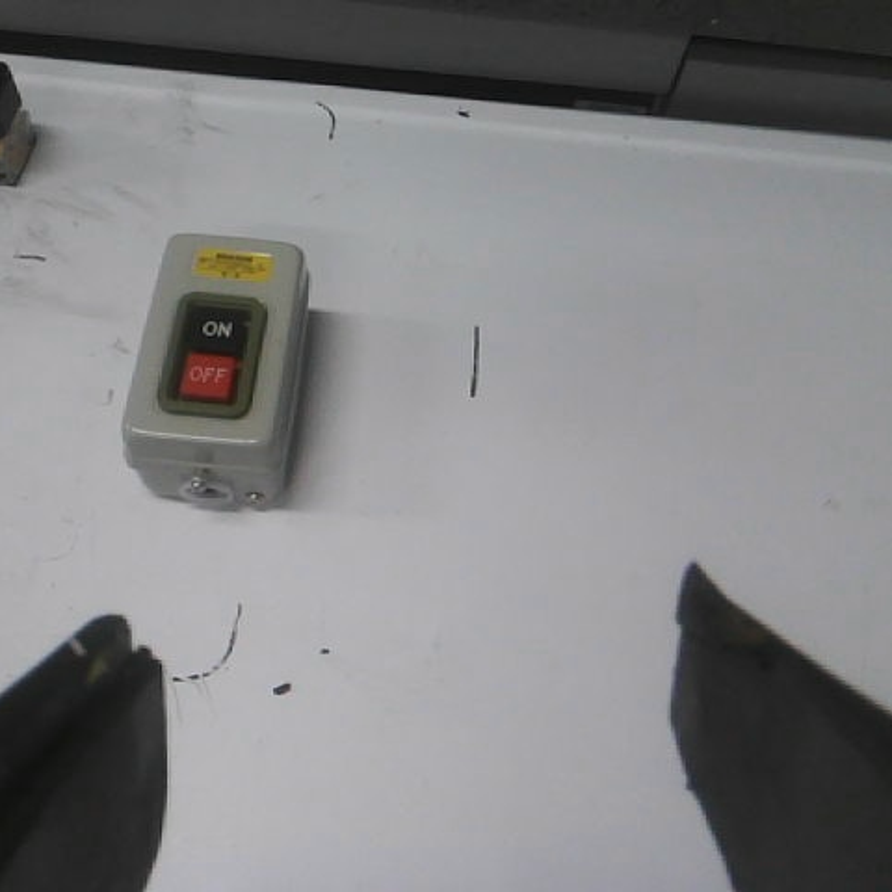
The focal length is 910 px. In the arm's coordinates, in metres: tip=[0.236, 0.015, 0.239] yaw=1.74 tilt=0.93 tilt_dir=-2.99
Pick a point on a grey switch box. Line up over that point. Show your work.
Grey switch box: at (216, 381)
Going straight down, the gripper lands at: (401, 884)
Error right in the image ≈ -0.065 m
Error up in the image ≈ 0.154 m
Image right, in the arm's axes = (cos(yaw), sin(yaw)) = (cos(1.74), sin(1.74)) = (-0.168, 0.986)
Image up, in the arm's axes = (-sin(yaw), cos(yaw)) = (-0.986, -0.168)
Move = error right * image right + error up * image up = -0.065 * (-0.168, 0.986) + 0.154 * (-0.986, -0.168) = (-0.141, -0.090) m
Goal = tip + move = (0.236, 0.015) + (-0.141, -0.090) = (0.095, -0.075) m
Length of the move = sqrt((-0.141)^2 + (-0.090)^2) = 0.167 m
Lined up already (within 0.02 m)? 0.167 >= 0.02, so no
